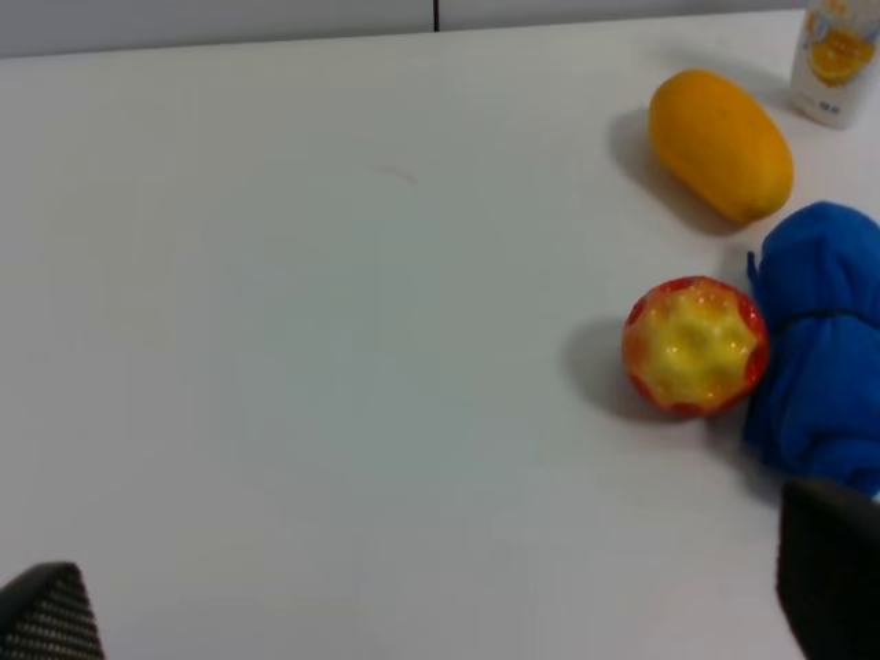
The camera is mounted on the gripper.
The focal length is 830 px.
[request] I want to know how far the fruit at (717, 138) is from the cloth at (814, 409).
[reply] 19.0 cm
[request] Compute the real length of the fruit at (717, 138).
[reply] 10.8 cm
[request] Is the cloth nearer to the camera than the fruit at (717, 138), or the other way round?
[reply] the cloth
